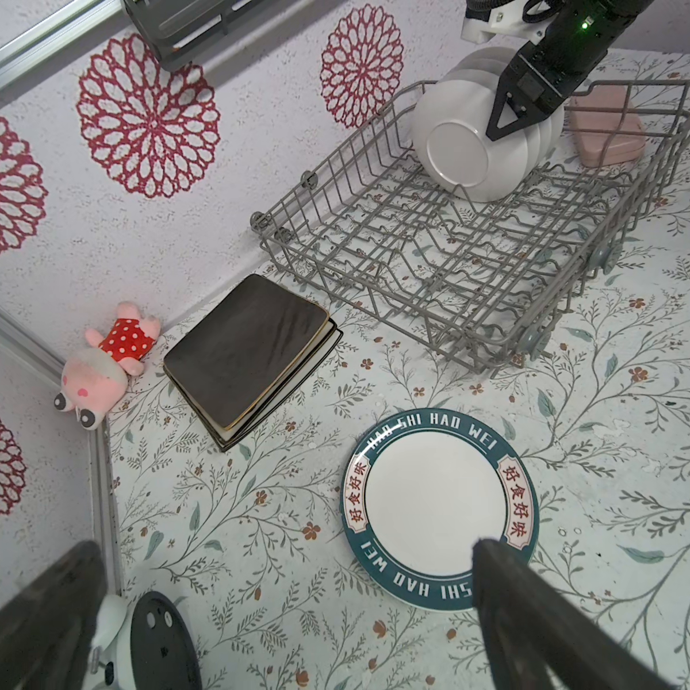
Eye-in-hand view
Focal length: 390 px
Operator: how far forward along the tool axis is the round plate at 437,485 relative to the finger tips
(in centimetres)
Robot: roughly 22.3 centimetres
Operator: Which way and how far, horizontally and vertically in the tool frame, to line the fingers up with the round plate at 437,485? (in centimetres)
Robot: right 15.0 centimetres / down 20.6 centimetres
